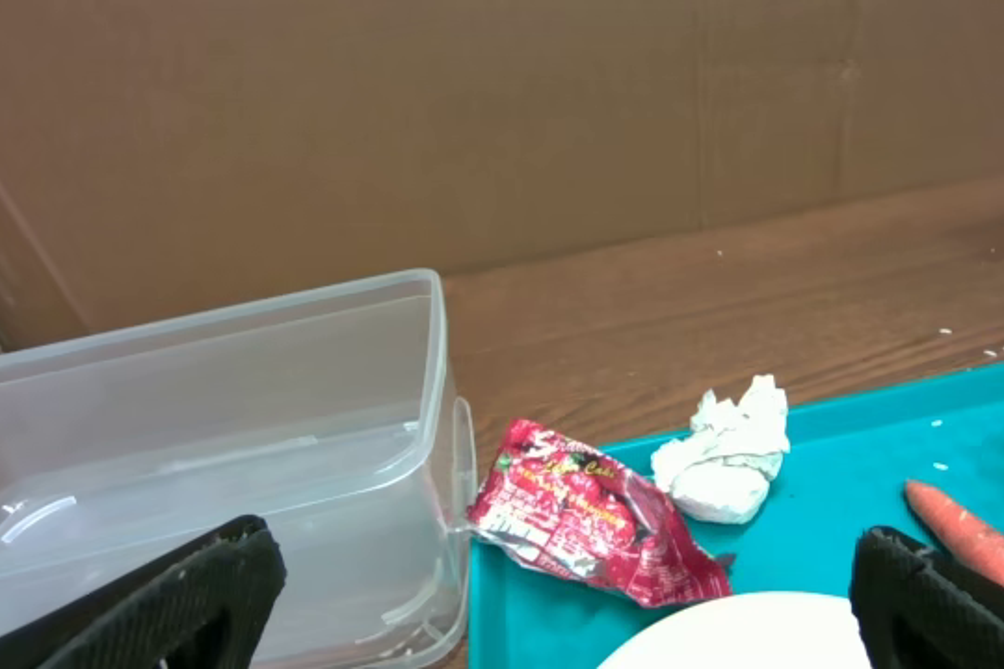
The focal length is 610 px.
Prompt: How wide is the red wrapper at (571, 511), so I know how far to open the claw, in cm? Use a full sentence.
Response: The red wrapper at (571, 511) measures 5.6 centimeters across.

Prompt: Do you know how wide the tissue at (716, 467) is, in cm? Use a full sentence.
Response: The real width of the tissue at (716, 467) is roughly 4.7 centimeters.

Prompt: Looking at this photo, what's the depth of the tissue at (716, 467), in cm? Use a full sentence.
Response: Measured from the camera, the tissue at (716, 467) is 28.9 centimeters away.

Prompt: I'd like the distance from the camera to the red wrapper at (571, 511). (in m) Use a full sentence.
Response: In camera coordinates, the red wrapper at (571, 511) has a depth of 0.288 meters.

